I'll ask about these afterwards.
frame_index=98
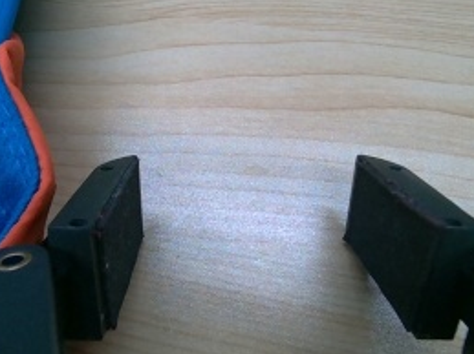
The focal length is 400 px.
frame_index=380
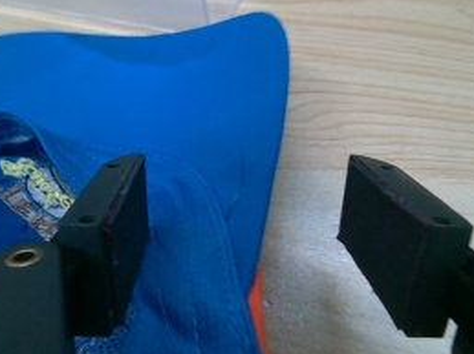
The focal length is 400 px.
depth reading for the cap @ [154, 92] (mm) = 170
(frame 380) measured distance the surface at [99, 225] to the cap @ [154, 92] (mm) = 114
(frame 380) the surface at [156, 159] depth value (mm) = 144
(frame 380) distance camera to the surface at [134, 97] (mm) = 170
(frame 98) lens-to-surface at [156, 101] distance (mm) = 130
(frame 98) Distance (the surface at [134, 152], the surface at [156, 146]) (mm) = 7
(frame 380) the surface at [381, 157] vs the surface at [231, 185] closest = surface at [231, 185]
